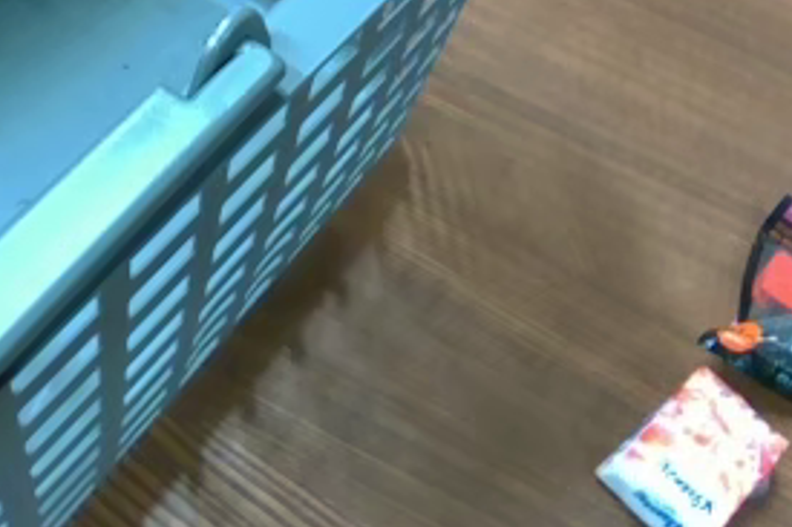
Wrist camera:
The true length of the orange-and-white packet, not its pixel size, is 7.2 centimetres.
